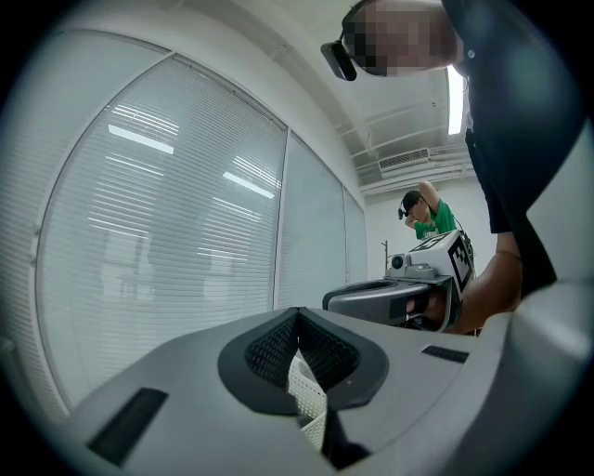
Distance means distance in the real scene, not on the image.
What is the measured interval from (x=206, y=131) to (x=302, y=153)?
0.847 m

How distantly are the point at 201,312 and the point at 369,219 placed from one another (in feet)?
9.363

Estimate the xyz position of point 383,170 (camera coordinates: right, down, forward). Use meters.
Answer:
(1.514, -1.181, 2.073)

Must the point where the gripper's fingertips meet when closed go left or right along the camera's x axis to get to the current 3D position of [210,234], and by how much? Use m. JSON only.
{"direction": "left", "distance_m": 0.388}

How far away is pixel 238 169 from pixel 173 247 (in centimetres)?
50.6

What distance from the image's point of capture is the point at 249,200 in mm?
727

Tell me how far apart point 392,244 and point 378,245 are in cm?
24.9

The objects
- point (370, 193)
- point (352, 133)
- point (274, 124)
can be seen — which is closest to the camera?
point (274, 124)

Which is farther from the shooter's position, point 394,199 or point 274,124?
point 394,199

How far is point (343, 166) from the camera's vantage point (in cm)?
198.8

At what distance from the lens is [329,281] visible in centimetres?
125.1

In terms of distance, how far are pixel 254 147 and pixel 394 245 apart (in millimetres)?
2540

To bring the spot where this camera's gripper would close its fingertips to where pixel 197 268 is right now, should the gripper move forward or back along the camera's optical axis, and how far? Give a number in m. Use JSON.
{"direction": "forward", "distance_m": 0.391}

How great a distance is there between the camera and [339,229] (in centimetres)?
154.3

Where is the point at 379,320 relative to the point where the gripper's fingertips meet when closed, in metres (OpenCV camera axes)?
(0.064, 0.018, -0.008)

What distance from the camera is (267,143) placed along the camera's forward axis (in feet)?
2.852

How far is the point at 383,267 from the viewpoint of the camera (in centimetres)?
216.3

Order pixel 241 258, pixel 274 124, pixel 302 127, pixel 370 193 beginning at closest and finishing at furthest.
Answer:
pixel 241 258 < pixel 274 124 < pixel 302 127 < pixel 370 193

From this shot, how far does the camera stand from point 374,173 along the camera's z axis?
2528 millimetres

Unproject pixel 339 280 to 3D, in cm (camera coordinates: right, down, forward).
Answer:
(44.4, 43.9, 139.9)

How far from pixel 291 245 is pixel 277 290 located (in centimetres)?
30.6

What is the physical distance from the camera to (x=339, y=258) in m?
1.451

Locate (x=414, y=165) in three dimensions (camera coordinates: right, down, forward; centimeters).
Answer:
(197.0, -123.0, 177.9)

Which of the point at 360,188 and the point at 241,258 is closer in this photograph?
the point at 241,258

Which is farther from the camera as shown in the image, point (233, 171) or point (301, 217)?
point (301, 217)

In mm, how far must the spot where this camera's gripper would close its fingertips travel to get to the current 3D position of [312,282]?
988

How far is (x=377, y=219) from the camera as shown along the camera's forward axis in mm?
2480
